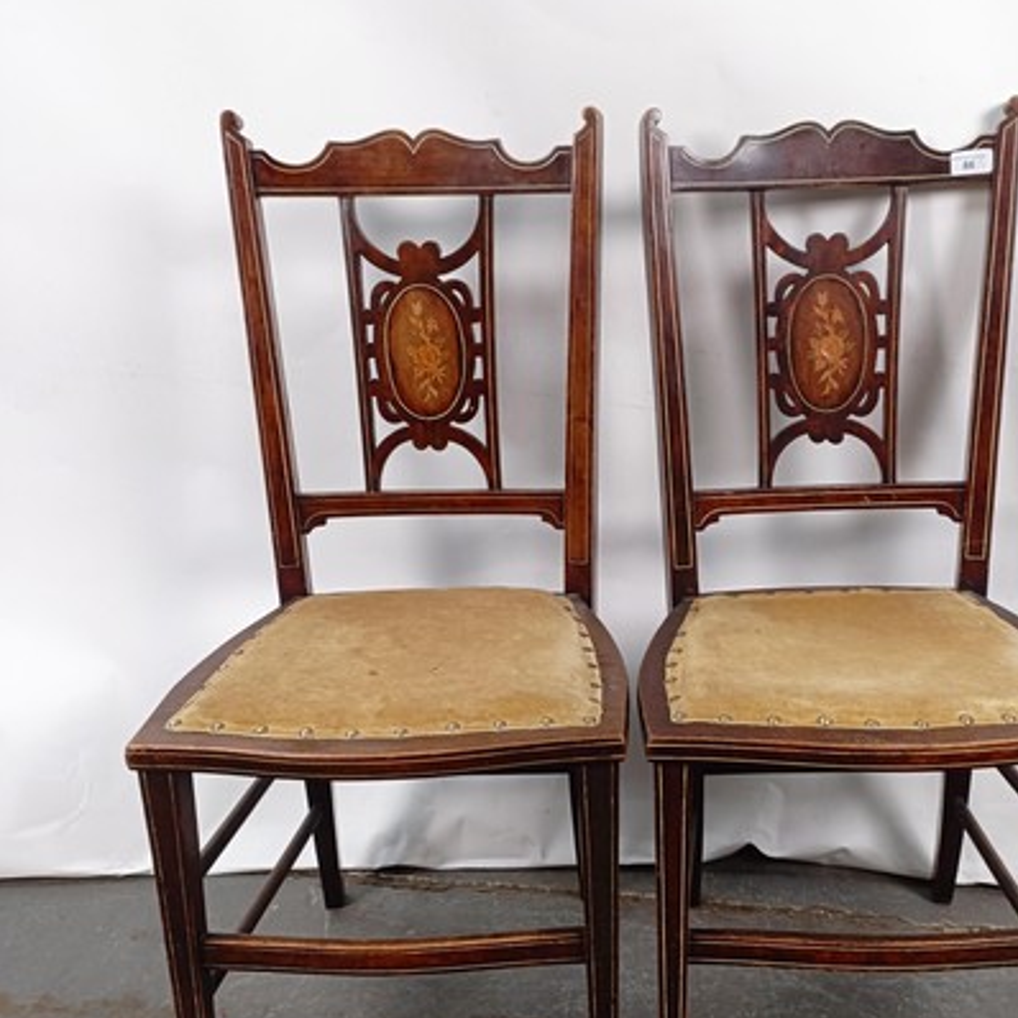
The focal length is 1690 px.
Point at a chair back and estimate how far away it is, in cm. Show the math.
Location: (827, 321)
Endpoints: (694, 592), (858, 126)
Span in pixels = √((858 − 694)² + (592 − 126)²) = 494 px
Real span ≈ 47.3 cm
Depth = focal length × real span ÷ span in pixels = 1690 × 47.3 ÷ 494 = 161.8 cm
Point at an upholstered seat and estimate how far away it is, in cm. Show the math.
Location: (402, 666)
Endpoints: (167, 722), (592, 650)
Span in pixels = √((592 − 167)² + (722 − 650)²) = 431 px
Real span ≈ 36.6 cm
Depth = focal length × real span ÷ span in pixels = 1690 × 36.6 ÷ 431 = 143.5 cm
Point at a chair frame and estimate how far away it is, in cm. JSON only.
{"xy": [840, 743], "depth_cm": 134.6}
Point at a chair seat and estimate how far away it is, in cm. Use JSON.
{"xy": [863, 661], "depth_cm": 144.7}
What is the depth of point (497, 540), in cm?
181.7
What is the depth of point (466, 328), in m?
1.62
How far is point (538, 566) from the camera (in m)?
1.82
